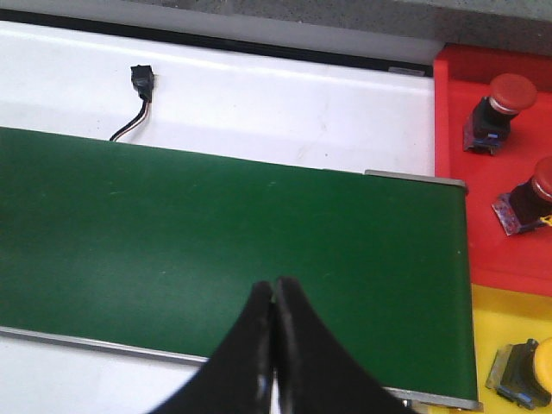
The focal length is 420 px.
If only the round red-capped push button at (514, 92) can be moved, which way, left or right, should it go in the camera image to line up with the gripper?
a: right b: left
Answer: b
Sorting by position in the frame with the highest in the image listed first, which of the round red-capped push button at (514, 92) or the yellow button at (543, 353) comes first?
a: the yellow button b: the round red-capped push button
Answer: b
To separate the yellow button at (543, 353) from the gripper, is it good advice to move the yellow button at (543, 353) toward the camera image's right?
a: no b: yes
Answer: b
